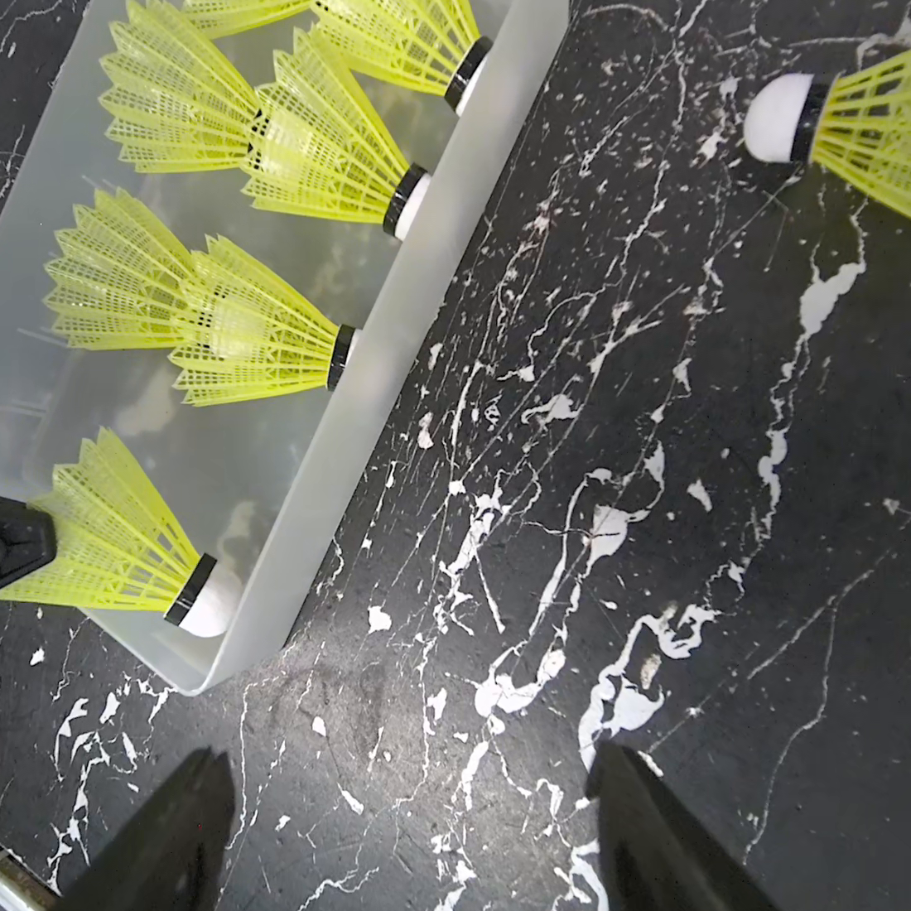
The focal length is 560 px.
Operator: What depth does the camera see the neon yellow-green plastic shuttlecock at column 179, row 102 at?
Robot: About 220 mm
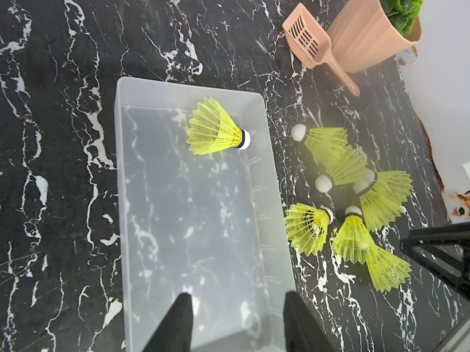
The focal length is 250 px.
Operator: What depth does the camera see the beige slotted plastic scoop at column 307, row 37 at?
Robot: About 493 mm
